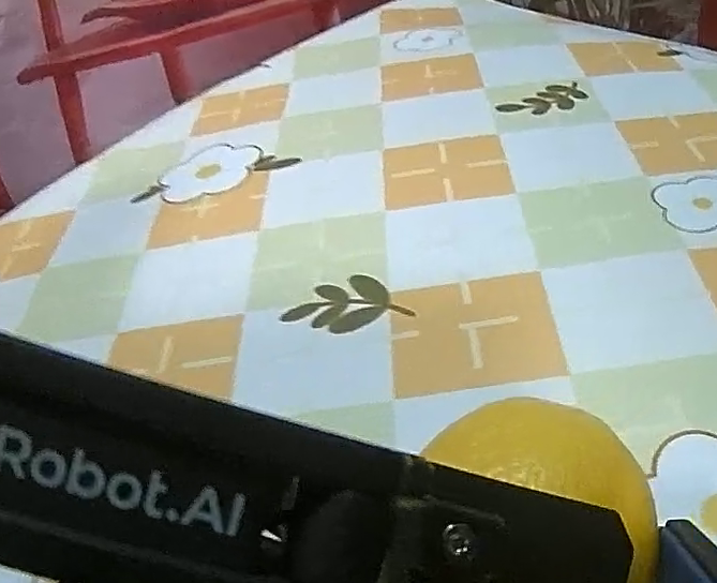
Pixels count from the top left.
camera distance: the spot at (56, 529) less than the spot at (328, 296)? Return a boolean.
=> True
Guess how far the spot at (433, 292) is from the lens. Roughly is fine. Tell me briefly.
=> Maybe 28 centimetres.
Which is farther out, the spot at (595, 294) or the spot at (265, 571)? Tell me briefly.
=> My answer is the spot at (595, 294).
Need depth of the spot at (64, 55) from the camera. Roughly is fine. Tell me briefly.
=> Roughly 81 centimetres.
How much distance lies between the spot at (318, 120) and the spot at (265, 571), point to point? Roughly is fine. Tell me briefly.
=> About 37 centimetres apart.
